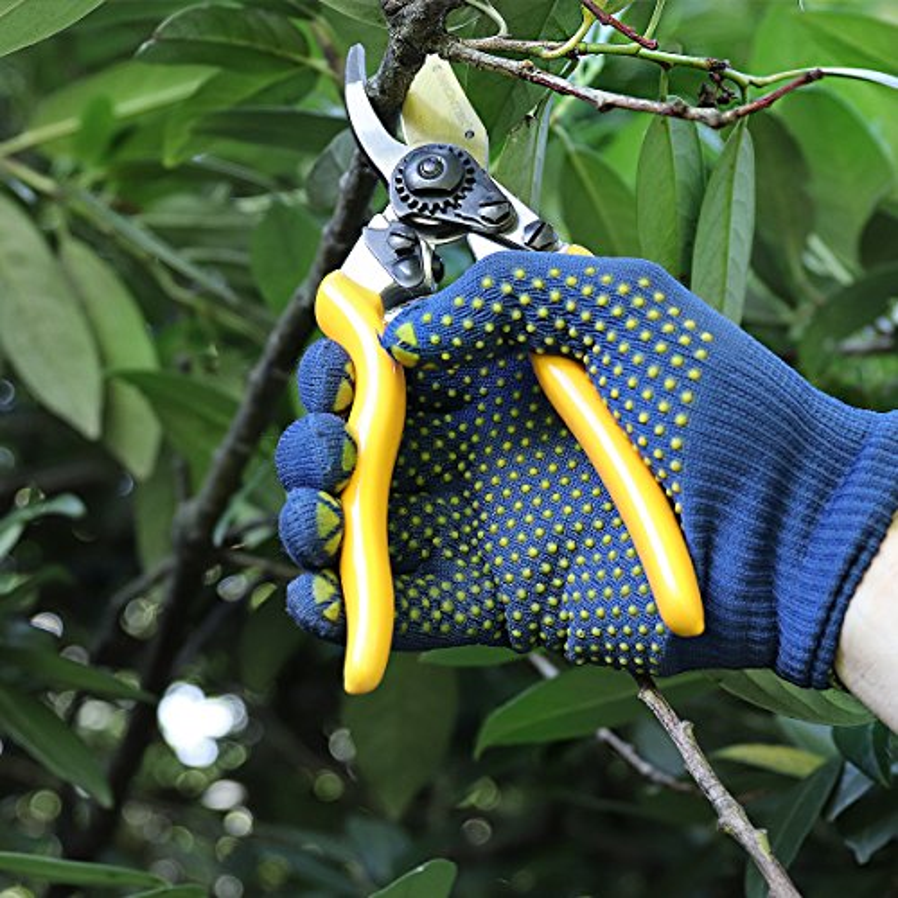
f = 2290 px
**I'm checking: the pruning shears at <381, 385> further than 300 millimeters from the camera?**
yes

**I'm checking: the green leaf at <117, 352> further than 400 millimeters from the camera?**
yes

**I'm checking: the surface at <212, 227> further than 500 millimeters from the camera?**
yes

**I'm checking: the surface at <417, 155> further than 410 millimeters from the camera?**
yes

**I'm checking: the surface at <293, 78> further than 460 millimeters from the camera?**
yes

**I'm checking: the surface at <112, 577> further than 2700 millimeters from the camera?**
no

